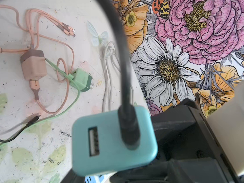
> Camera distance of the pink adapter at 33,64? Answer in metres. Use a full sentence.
In camera coordinates, the pink adapter at 33,64 has a depth of 0.259 metres.
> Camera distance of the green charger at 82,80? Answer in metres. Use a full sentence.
In camera coordinates, the green charger at 82,80 has a depth of 0.358 metres.
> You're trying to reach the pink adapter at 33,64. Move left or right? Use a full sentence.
The side of the gripper that the pink adapter at 33,64 is on is the left.
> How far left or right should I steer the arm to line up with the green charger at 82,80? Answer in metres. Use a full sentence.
The sideways correction needed to align the end effector with the green charger at 82,80 is 0.106 metres left.
